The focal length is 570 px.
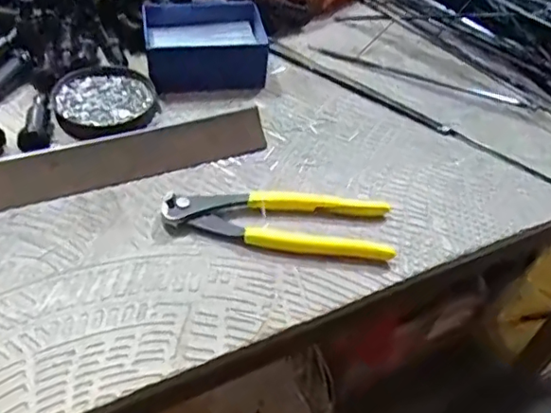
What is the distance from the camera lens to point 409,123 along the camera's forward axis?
0.531m

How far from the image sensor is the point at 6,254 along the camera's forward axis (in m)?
0.387

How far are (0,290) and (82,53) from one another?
260 millimetres

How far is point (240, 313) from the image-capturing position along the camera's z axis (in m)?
0.367

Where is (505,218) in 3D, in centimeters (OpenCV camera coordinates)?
(18.1, 0.9, 45.0)

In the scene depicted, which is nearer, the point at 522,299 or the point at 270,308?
the point at 270,308

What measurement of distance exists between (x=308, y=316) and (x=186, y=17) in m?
0.350

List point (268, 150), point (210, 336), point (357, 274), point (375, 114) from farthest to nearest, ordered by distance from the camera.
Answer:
point (375, 114), point (268, 150), point (357, 274), point (210, 336)

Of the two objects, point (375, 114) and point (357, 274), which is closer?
point (357, 274)

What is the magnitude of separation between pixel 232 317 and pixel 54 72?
11.76 inches

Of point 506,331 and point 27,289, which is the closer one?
point 27,289

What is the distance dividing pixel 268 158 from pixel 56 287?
0.645ft

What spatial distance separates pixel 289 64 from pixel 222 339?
12.79 inches

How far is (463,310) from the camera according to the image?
44.80 inches

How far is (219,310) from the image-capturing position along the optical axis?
36.8 centimetres

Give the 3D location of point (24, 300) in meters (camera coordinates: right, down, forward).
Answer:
(-0.160, 0.060, 0.363)

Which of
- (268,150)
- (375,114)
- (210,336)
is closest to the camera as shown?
(210,336)

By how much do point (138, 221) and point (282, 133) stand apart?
0.156 meters

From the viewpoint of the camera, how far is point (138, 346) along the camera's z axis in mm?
347

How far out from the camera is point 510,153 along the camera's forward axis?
0.513 m

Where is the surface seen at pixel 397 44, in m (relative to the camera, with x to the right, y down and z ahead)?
(0.135, -0.179, 0.631)

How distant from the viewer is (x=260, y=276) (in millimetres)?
392

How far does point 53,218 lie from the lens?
0.413 m
